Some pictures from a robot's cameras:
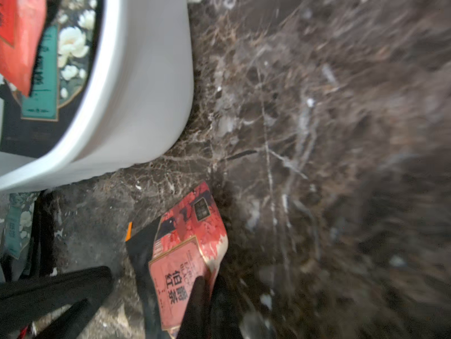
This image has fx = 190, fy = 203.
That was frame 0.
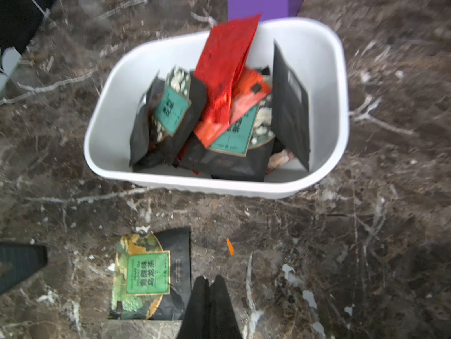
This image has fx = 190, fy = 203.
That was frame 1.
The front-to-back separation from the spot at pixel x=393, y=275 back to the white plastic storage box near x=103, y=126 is 4.3 cm.
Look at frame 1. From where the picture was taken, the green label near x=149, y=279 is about 18.9 cm away.
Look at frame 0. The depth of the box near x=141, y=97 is 7.1 cm.
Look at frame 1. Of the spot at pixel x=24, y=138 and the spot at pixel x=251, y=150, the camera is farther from the spot at pixel x=24, y=138.
